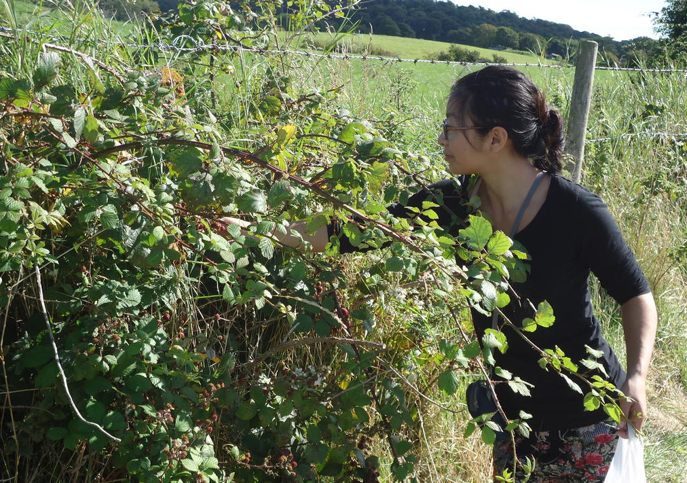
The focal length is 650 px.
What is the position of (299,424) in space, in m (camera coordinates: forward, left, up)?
(2.02, 0.14, -0.57)

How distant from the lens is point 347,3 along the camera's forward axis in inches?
152

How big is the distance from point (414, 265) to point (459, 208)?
2.59 feet

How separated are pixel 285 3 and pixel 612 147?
303 centimetres

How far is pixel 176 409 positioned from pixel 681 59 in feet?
33.2

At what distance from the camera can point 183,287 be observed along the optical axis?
6.34 ft

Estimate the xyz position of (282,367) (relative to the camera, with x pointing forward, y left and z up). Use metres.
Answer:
(2.34, 0.22, -0.45)

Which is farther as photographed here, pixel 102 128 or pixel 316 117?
pixel 316 117

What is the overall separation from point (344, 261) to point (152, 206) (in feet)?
3.92

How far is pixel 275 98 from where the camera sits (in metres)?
2.51

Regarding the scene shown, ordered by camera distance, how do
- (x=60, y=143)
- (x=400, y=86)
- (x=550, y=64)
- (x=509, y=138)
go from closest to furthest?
1. (x=60, y=143)
2. (x=509, y=138)
3. (x=400, y=86)
4. (x=550, y=64)

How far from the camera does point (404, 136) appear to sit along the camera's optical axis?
11.3ft

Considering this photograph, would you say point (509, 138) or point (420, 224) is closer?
point (420, 224)

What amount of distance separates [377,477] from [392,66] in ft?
12.8

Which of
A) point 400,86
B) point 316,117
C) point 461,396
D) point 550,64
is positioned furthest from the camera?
point 550,64

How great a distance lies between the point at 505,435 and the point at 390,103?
9.45ft

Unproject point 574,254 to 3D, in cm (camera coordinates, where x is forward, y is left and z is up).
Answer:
(202, -72, -4)

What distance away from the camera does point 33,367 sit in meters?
1.82

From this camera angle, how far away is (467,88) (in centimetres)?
202

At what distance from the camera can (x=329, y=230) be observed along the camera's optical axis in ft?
6.96

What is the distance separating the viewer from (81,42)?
7.54 ft

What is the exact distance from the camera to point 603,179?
4.81 metres

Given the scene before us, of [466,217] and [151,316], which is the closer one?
[151,316]
